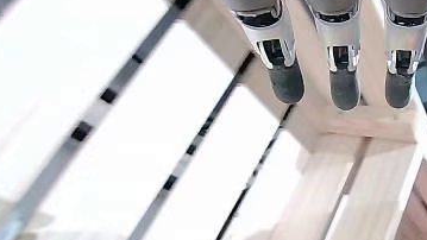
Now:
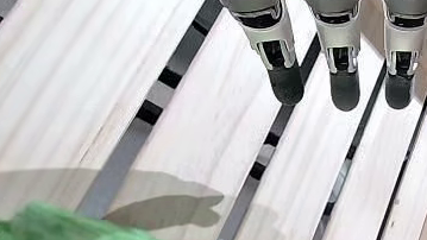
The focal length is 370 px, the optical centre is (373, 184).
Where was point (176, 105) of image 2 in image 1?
out of view
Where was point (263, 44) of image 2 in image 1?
on the gripper
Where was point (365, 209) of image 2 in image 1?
[197, 220]
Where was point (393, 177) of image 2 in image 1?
[236, 190]
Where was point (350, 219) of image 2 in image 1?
[176, 229]
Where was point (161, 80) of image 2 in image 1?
out of view
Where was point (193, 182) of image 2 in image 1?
out of view
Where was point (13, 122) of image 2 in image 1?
out of view
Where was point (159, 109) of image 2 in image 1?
out of view
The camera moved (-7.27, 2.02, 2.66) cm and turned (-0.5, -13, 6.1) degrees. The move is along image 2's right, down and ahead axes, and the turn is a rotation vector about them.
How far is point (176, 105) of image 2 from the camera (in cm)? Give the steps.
In image 1: out of view, so can't triangulate
Depth by eye ≈ 22.8 cm
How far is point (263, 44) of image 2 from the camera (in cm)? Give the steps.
In image 1: it moves with the camera, so can't triangulate
Depth by eye ≈ 13.6 cm
